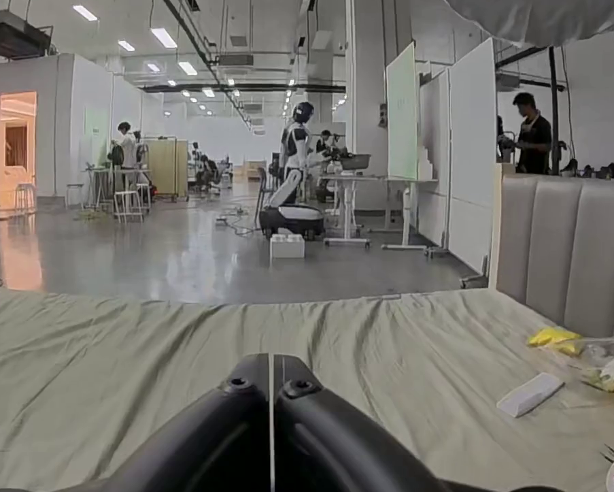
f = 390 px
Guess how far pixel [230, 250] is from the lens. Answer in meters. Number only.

3.90

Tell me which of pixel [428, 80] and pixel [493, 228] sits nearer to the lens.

pixel [493, 228]

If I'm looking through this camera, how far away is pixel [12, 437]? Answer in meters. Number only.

0.39

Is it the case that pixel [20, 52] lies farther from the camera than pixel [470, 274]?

yes

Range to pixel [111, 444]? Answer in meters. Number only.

0.44

